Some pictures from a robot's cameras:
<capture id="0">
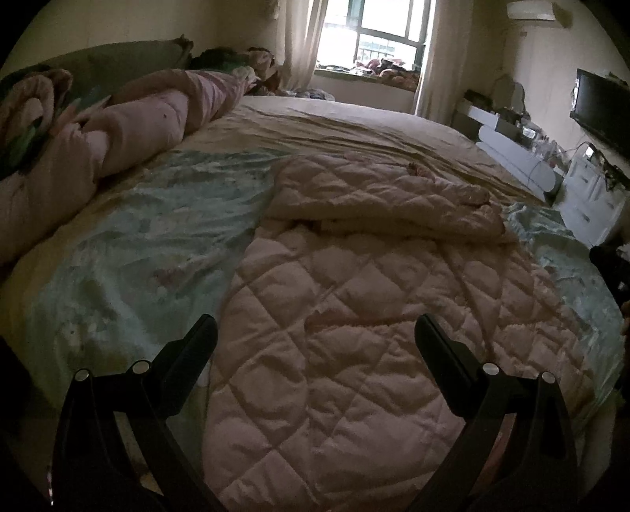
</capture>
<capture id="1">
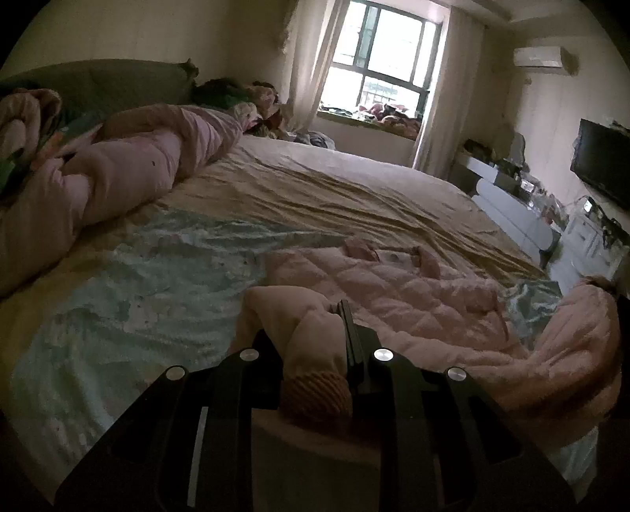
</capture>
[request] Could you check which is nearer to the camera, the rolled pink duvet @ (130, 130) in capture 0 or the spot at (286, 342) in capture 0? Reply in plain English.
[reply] That would be the spot at (286, 342) in capture 0.
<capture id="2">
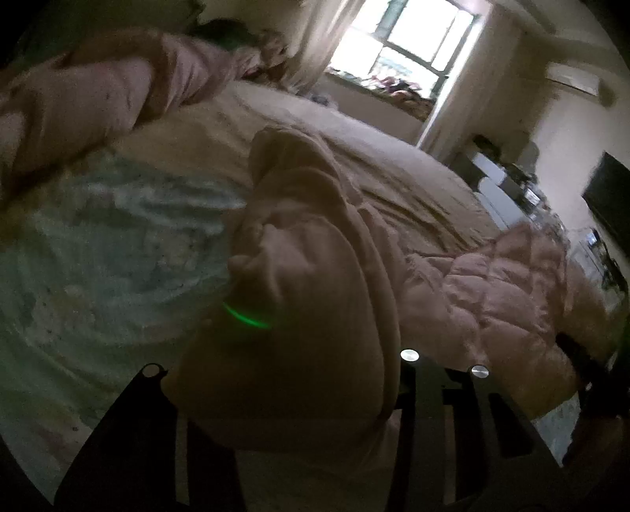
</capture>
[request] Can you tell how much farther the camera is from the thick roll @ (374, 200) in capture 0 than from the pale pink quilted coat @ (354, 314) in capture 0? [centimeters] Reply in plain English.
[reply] It's 11.0 cm farther away.
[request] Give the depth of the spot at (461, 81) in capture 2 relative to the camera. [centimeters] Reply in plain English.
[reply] The spot at (461, 81) in capture 2 sits about 173.2 cm away.
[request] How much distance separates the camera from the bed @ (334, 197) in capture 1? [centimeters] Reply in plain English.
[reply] The camera is 85.2 cm from the bed @ (334, 197) in capture 1.
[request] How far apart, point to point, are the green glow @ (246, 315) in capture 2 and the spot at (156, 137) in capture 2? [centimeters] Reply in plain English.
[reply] It's about 63.0 cm.
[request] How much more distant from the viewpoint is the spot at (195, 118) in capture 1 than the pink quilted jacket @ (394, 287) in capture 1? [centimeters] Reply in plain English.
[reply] The spot at (195, 118) in capture 1 sits 31.6 cm further back.
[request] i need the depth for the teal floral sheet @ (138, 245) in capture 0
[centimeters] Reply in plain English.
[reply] The depth is 33.4 cm.
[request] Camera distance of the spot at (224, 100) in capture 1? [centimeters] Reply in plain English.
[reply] Around 148.2 cm.
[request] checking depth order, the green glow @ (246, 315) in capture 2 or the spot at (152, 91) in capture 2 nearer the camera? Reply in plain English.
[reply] Closer: the green glow @ (246, 315) in capture 2
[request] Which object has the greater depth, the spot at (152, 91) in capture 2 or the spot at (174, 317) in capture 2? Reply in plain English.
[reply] The spot at (152, 91) in capture 2 is further.
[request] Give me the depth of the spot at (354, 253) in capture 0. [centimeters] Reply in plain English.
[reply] It's roughly 31.9 cm from the lens.
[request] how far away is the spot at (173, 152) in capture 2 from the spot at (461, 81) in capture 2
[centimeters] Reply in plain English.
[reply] Best guess: 275.4 cm.
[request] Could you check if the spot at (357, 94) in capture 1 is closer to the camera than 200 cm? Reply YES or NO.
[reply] NO
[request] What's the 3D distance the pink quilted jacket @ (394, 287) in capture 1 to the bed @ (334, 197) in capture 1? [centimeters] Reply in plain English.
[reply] They're about 53.6 cm apart.
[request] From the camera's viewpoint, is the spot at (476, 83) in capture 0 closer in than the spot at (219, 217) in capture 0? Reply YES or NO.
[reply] NO
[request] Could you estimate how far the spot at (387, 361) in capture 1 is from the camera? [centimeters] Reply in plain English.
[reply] 7.2 cm.
